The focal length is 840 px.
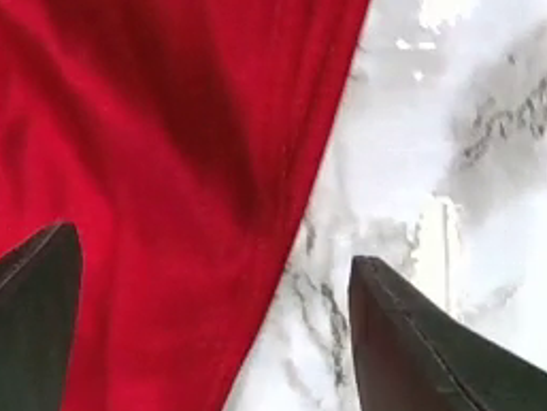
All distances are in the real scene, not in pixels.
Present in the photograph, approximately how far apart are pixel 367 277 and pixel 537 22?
147mm

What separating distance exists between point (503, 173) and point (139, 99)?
10.9 centimetres

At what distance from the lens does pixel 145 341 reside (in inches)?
9.60

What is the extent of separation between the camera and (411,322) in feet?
0.353

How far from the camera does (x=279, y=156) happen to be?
0.793 ft

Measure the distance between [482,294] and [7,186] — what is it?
143 mm

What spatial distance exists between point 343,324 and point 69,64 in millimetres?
110

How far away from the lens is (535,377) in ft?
0.298

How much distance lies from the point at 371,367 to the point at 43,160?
0.489 ft

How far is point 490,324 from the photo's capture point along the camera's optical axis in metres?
0.250

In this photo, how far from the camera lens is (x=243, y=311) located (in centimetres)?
24.5

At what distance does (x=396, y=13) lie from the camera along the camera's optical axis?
0.243 m

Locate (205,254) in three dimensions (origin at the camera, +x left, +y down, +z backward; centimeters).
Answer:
(2.0, 1.4, -24.3)

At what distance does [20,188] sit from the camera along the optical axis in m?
0.240

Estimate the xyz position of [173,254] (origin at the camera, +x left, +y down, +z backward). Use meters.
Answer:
(0.029, 0.014, -0.243)

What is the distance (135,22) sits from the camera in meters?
0.238

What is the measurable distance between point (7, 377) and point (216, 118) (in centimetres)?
14.2

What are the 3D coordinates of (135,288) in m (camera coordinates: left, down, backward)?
(0.041, 0.024, -0.243)
